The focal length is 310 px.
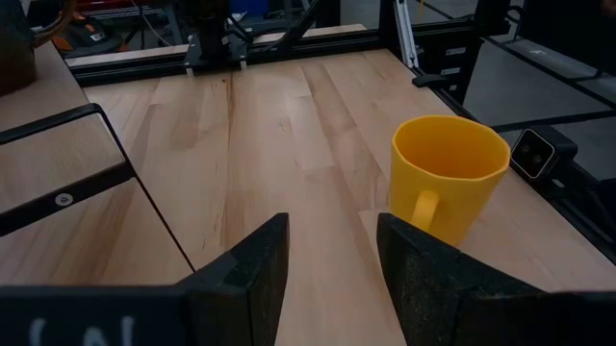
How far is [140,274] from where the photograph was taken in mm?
281

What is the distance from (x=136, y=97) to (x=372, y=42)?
0.48 metres

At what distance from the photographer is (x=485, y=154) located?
0.859 ft

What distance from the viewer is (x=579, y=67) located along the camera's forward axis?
2.33m

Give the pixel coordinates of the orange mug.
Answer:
[449,178]

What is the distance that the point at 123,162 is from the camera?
173 millimetres

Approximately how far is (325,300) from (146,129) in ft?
1.25

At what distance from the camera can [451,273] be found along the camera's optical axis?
65 millimetres

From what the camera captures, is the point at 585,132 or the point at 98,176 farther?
the point at 585,132

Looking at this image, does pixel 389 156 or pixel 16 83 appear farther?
pixel 389 156

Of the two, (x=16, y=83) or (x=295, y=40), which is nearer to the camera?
(x=16, y=83)

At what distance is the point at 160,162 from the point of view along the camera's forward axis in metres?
0.41

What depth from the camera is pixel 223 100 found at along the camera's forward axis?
52.7 cm

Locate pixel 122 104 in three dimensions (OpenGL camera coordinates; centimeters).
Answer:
(-32.6, 12.5, -53.8)

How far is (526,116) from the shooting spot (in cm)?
196.2

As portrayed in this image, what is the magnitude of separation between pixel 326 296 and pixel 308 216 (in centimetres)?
9.0

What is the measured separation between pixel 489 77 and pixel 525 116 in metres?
0.57

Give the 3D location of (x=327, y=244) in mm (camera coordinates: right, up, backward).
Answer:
(17, -65, -296)
